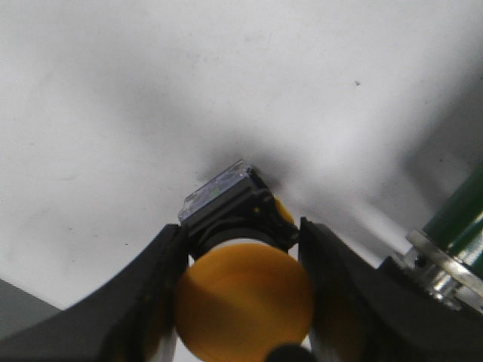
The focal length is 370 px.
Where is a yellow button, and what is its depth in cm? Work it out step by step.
Location: (244, 303)
Edge pixels: (175, 302), (313, 302)
Span in pixels = 313 - 175 = 138 px
True span ≈ 3.7 cm
Depth = focal length × true span / span in pixels = 370 × 3.7 / 138 = 9.9 cm
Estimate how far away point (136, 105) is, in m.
0.160
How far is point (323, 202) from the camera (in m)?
0.182
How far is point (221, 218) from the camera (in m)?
0.137
